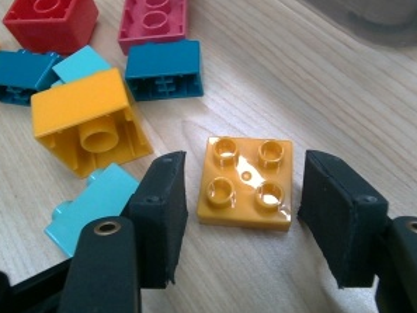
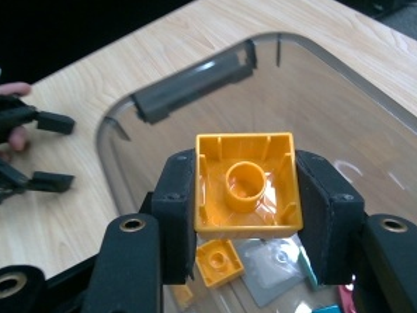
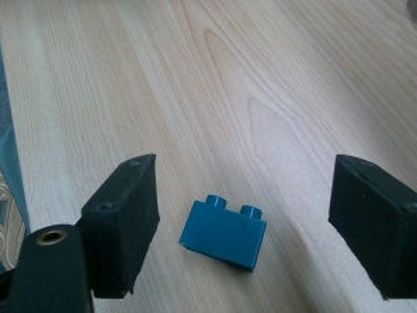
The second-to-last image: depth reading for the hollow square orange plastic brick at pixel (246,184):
11.1 cm
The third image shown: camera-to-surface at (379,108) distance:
15.4 cm
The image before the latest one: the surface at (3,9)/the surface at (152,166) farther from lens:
The surface at (3,9)
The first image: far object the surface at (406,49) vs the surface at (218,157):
The surface at (406,49)
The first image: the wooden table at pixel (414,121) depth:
12.0 cm
